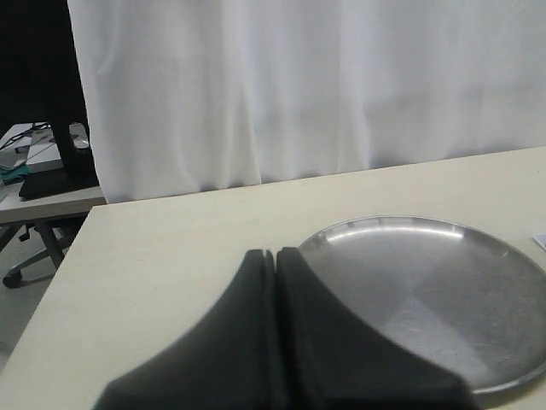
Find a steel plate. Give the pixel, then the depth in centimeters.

column 444, row 291, 42.0 centimeters

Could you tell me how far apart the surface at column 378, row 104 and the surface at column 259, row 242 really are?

About 30.6 centimeters.

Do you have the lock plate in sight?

Nope

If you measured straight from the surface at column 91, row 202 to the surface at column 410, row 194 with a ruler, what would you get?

Approximately 59.0 centimeters.

